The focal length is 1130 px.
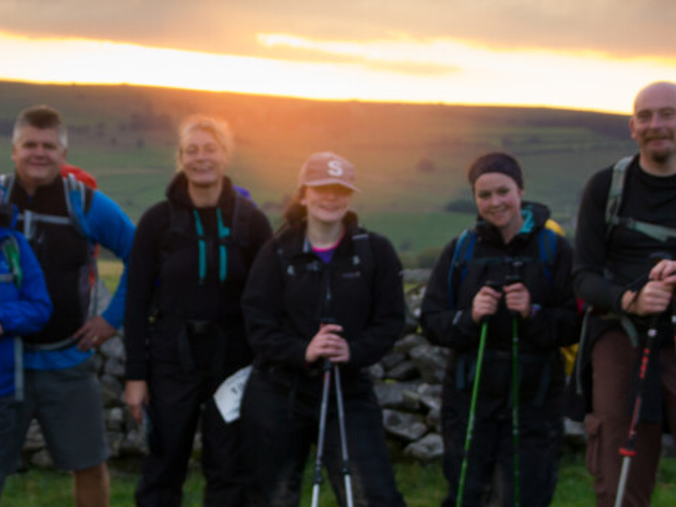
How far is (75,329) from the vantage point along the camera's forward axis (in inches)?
247

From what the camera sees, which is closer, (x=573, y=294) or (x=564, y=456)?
(x=573, y=294)

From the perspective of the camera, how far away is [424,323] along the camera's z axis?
5.74 meters

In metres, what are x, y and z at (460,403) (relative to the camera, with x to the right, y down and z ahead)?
(0.61, 0.76, 5.87)

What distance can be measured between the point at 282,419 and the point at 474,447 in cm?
98

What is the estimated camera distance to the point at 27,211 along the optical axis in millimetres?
6162

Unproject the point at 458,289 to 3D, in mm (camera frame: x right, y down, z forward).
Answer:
(601, 183, 5825)

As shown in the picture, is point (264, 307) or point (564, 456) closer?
point (264, 307)

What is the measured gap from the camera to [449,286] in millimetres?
5831

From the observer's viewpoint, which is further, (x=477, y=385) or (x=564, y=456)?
(x=564, y=456)

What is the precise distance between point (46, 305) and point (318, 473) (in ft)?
5.53

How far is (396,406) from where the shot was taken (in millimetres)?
9417

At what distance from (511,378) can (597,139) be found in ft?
240

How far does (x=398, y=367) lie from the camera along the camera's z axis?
9563 mm

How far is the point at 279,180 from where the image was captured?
5933 cm

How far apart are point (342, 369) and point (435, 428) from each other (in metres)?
3.85

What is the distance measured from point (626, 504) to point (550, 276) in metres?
1.13

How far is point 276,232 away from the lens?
577cm

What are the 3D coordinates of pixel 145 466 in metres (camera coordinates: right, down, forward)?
(-1.07, 1.19, 6.23)

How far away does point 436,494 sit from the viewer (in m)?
8.74

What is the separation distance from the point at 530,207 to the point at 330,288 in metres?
1.09
